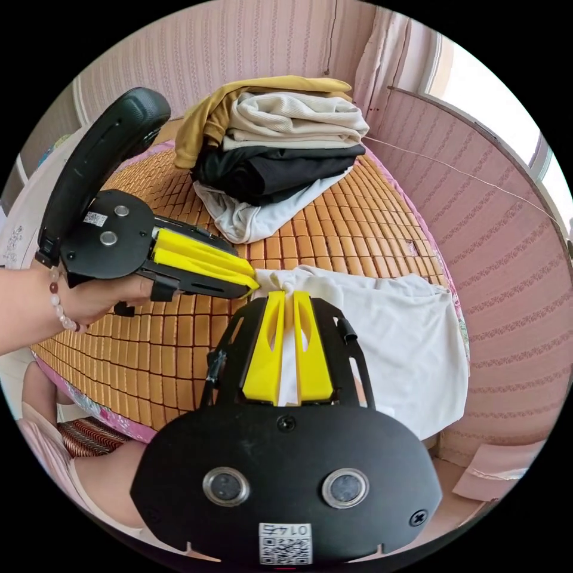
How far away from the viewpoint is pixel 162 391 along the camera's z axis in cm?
16.6

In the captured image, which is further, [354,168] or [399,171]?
[399,171]

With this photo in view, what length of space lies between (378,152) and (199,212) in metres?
1.69

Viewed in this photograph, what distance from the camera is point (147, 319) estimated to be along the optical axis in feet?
0.66

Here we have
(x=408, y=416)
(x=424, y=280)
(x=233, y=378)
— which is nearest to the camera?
(x=233, y=378)

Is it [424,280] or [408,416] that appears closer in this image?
[408,416]

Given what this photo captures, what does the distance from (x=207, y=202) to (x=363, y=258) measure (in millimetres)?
315

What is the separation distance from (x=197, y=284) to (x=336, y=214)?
0.28 metres

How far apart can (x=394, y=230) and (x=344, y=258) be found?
15.6 cm

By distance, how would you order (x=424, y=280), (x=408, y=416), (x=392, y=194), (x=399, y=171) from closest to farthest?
(x=408, y=416) → (x=424, y=280) → (x=392, y=194) → (x=399, y=171)

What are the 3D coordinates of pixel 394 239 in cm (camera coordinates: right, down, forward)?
(21.3, -10.6, 28.8)

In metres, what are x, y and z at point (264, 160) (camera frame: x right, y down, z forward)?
(-0.035, -0.195, 0.201)

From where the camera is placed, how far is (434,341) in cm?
19.6

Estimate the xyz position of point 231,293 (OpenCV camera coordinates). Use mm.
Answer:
(-53, 1, 151)

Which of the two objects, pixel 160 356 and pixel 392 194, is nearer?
pixel 160 356

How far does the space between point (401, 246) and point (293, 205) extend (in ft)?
0.75

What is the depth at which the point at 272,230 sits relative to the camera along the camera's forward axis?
259 millimetres

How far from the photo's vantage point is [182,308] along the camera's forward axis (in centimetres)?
21.0

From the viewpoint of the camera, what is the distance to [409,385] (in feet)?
0.56

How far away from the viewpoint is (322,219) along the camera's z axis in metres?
0.29

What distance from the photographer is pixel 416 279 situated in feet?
0.77

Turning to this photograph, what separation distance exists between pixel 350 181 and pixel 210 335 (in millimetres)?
448

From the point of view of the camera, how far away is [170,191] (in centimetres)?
31.7
